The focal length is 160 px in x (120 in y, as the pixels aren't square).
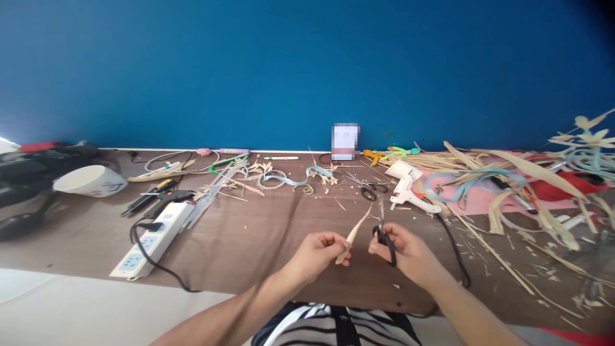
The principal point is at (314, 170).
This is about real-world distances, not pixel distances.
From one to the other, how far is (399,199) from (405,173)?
9.6 cm

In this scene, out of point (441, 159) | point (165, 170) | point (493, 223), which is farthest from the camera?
point (165, 170)

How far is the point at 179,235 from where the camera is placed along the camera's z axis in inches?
14.63

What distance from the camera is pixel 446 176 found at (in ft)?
1.478

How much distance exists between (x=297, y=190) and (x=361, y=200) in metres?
0.180

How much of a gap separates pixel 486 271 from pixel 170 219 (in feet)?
2.239

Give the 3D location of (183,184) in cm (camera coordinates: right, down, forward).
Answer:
(-40.8, 5.8, 48.3)

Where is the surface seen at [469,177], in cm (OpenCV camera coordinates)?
(41.2, 2.4, 41.6)

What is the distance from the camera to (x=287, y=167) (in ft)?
1.681

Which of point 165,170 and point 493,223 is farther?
point 165,170

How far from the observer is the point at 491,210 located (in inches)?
14.64

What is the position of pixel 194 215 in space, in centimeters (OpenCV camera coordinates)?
(-31.0, 15.4, 40.0)

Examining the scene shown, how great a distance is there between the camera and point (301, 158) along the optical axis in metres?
0.542

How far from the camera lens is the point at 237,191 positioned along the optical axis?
453mm

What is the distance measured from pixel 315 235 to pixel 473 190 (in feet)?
1.495

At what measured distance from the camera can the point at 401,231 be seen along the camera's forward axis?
0.252 metres

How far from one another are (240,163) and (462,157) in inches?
26.73

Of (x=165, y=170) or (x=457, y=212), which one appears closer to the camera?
(x=457, y=212)

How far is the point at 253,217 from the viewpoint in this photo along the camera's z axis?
39.4 cm

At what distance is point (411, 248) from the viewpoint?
0.228m

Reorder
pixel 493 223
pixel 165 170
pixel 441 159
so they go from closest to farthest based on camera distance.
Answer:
1. pixel 493 223
2. pixel 441 159
3. pixel 165 170

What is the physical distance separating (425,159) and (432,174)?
0.065m
